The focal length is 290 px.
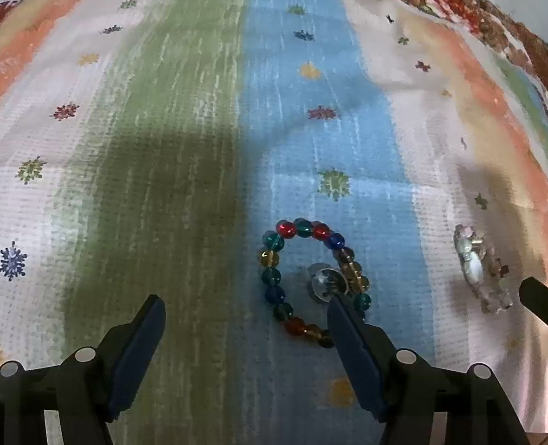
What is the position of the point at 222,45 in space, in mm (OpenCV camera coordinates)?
(-40, -152, 208)

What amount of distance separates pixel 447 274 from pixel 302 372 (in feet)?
0.368

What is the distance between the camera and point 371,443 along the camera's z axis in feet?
0.371

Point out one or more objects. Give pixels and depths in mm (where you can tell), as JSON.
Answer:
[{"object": "striped cloth", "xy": [172, 154], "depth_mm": 158}, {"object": "small silver ring", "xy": [323, 282]}]

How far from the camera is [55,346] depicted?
100 mm

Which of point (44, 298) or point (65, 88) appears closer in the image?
point (44, 298)

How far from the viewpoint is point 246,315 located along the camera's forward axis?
132mm

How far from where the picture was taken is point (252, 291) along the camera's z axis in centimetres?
13.7

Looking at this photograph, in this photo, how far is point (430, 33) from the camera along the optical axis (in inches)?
13.14

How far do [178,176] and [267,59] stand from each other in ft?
0.434

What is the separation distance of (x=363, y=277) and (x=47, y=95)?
0.263m

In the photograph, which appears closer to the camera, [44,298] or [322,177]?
[44,298]

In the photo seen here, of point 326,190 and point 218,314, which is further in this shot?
point 326,190

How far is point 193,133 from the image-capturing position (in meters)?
0.166

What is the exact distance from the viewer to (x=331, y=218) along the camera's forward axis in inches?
6.30

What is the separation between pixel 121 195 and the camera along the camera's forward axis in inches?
5.54

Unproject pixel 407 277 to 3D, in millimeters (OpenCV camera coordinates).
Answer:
(80, 32, 154)

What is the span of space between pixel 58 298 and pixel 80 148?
0.094m
